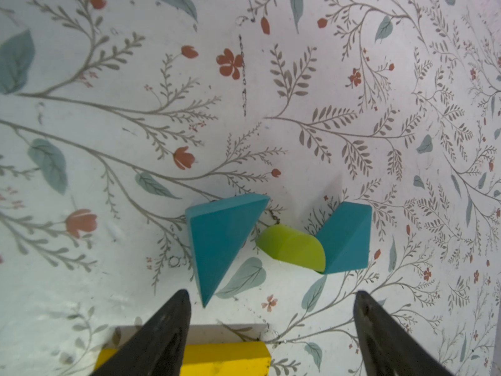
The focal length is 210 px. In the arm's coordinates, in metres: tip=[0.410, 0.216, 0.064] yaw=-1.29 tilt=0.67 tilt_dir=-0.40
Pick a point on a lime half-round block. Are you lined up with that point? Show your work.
Lime half-round block: at (291, 248)
Where the gripper would land, going straight down: (243, 271)
Gap right in the image ≈ 0.017 m
Gap up in the image ≈ 0.019 m
Image right, in the arm's axes = (cos(yaw), sin(yaw)) = (cos(-1.29), sin(-1.29)) = (0.277, -0.961)
Image up, in the arm's axes = (-sin(yaw), cos(yaw)) = (0.961, 0.277)
Move = gap right × image right + gap up × image up = 0.017 × (0.277, -0.961) + 0.019 × (0.961, 0.277) = (0.023, -0.011) m
Target = tip + move = (0.410, 0.216) + (0.023, -0.011) = (0.433, 0.205) m
Distance to move = √(0.023² + (-0.011)²) = 0.025 m
Lined up (within 0.02 m)? 0.025 ≥ 0.02, so no
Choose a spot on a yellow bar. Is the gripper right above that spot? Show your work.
Yellow bar: at (225, 357)
Where the gripper would land, going straight down: (243, 271)
Gap right in the image ≈ -0.014 m
Gap up in the image ≈ -0.040 m
Image right, in the arm's axes = (cos(yaw), sin(yaw)) = (cos(-1.29), sin(-1.29)) = (0.277, -0.961)
Image up, in the arm's axes = (-sin(yaw), cos(yaw)) = (0.961, 0.277)
Move = gap right × image right + gap up × image up = -0.014 × (0.277, -0.961) + (-0.040) × (0.961, 0.277) = (-0.042, 0.002) m
Target = tip + move = (0.410, 0.216) + (-0.042, 0.002) = (0.368, 0.218) m
Distance to move = √((-0.042)² + 0.002²) = 0.042 m
Lined up (within 0.02 m)? 0.042 ≥ 0.02, so no
